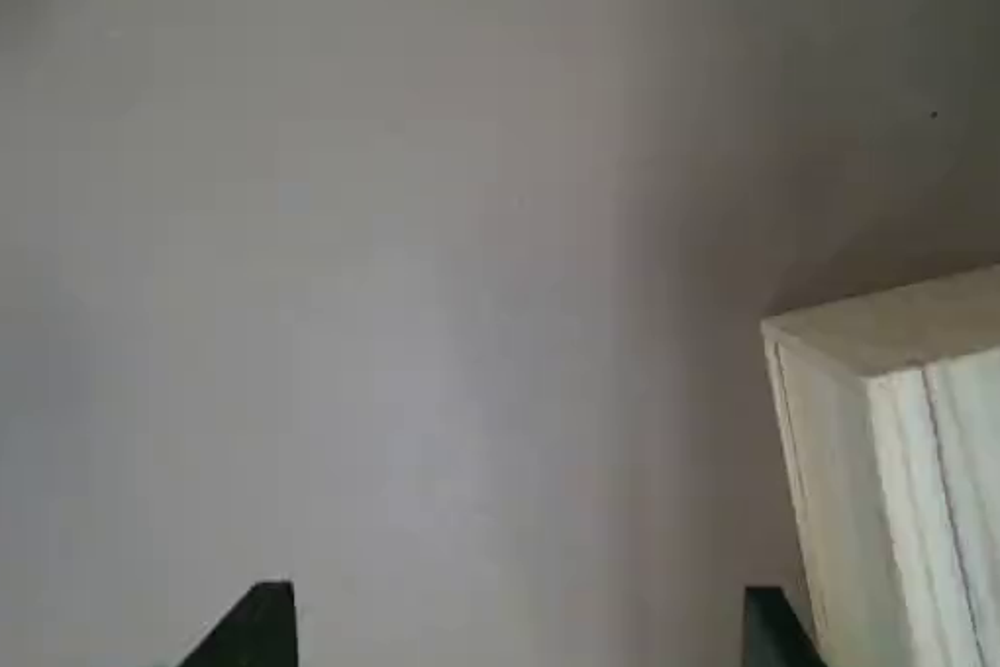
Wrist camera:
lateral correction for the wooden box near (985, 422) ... right
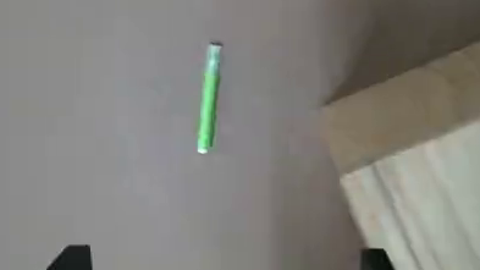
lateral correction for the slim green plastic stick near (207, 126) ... left
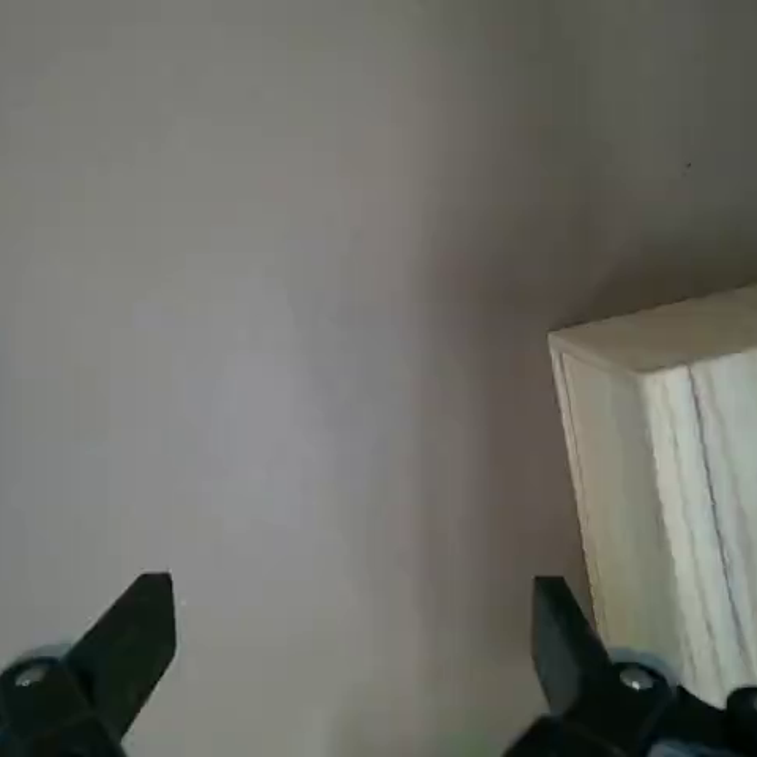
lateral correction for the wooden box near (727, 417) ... right
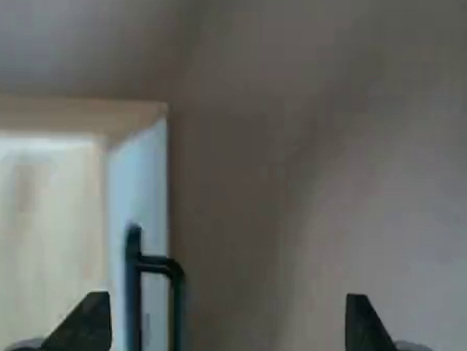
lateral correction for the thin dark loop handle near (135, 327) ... left
